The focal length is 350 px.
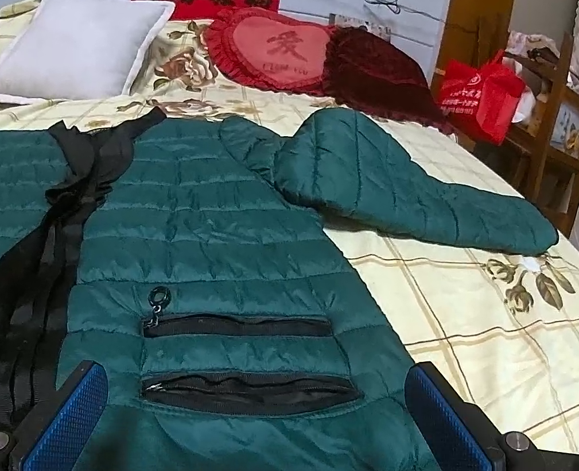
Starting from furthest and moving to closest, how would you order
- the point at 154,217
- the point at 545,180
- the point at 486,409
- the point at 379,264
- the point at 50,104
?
the point at 545,180
the point at 50,104
the point at 379,264
the point at 154,217
the point at 486,409

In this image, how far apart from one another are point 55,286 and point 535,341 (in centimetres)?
40.0

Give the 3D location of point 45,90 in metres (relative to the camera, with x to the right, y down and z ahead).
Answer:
(-0.551, -0.354, 0.632)

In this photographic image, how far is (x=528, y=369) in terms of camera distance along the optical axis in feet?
0.78

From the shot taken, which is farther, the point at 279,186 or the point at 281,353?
the point at 279,186

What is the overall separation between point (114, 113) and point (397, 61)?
3.274 feet

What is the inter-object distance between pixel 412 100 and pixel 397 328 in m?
1.04

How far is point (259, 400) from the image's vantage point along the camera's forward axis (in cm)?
16.0

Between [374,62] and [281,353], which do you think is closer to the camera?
[281,353]

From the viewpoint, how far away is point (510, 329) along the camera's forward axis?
276 mm

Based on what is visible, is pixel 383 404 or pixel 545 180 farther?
pixel 545 180

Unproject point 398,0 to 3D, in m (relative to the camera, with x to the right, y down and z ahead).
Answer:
(0.423, -0.865, 1.058)

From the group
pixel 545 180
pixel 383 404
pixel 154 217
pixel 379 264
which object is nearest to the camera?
pixel 383 404

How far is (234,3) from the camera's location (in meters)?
1.00

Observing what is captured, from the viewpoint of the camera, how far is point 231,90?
93.7cm

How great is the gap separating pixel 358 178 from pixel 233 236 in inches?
6.07

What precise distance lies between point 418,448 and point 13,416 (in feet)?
0.65

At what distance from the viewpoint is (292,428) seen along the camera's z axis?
0.15 metres

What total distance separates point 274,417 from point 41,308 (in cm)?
15.2

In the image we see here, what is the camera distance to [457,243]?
0.38m

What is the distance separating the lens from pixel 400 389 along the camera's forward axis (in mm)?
180

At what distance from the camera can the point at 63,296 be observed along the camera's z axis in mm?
182

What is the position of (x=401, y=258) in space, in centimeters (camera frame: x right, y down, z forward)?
(11.0, 2.1, 33.5)
